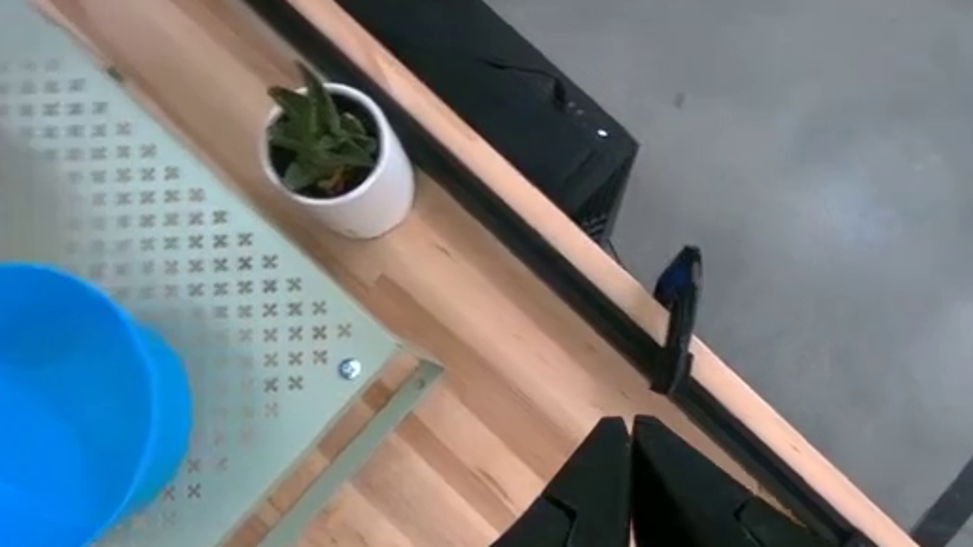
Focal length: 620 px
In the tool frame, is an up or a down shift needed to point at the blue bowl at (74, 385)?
down
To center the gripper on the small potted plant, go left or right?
left
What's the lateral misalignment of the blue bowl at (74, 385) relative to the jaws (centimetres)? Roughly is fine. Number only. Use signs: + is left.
+23
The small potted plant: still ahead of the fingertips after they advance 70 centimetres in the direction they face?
No.
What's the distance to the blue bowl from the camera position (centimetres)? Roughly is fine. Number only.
27
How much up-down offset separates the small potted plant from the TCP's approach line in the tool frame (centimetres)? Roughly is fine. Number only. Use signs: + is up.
+3
